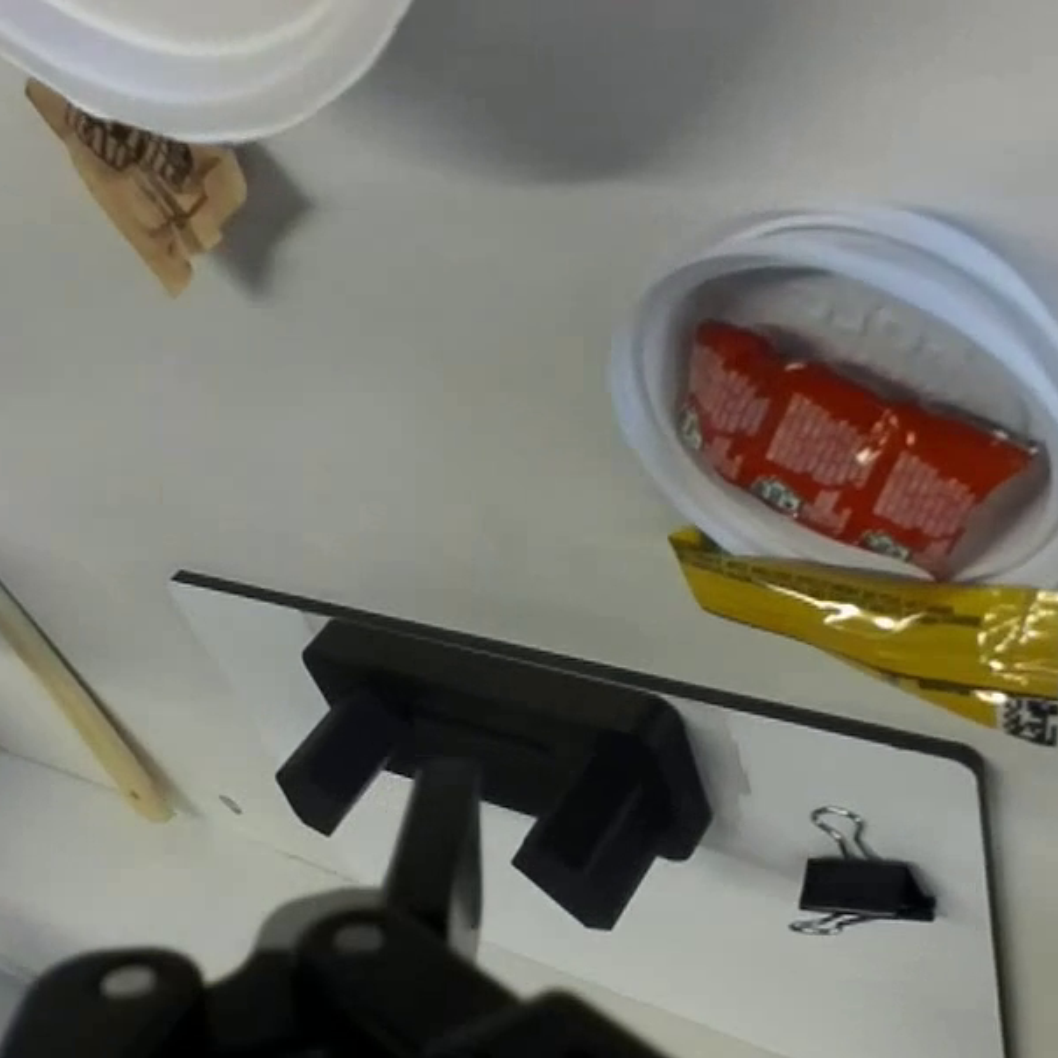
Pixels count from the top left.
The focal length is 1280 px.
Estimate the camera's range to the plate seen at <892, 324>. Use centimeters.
22.6 centimeters
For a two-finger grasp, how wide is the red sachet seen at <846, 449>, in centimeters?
3.1 centimeters
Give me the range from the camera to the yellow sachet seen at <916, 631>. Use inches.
10.2 inches
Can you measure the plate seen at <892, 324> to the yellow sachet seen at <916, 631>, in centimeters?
6.4 centimeters
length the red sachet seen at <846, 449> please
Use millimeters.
67 millimeters
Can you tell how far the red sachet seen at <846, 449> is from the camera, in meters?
0.243 meters
